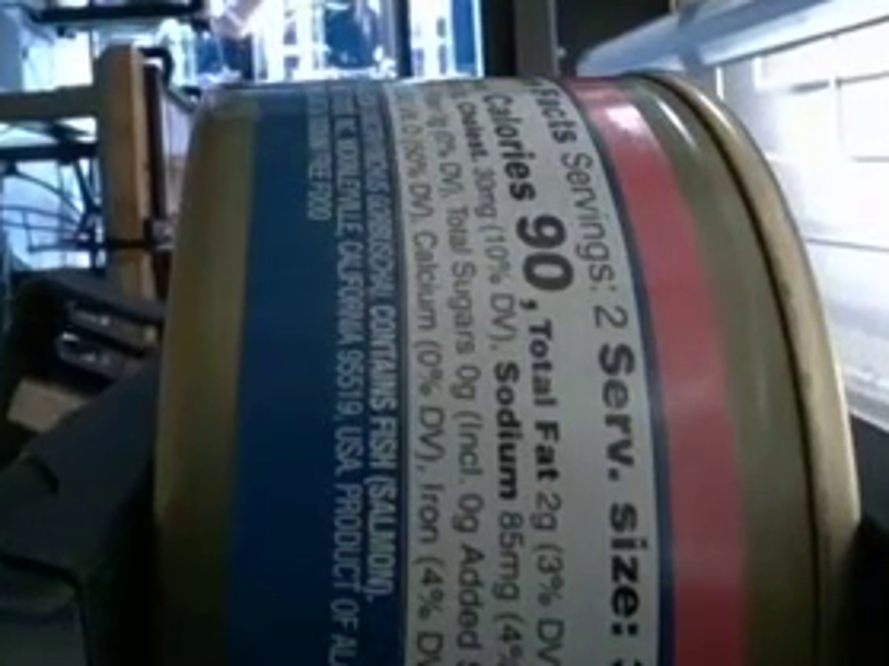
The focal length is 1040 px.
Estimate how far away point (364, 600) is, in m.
0.06
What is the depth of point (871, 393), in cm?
362.9
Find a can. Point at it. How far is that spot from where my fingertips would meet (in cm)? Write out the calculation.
Where the fingertips would meet: pixel (426, 374), depth ≈ 11.0 cm
Can: pixel (508, 492), depth ≈ 6.5 cm
Forward = object depth − fingertip depth = 6.5 − 11.0 = -4.5 cm
Right of the fingertips ≈ 0.1 cm
Down from the fingertips ≈ 0.0 cm
Distance = √(forward² + right² + down²) = √((-4.5)² + 0.1² + 0.0²) = 4.5 cm
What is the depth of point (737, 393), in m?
0.07
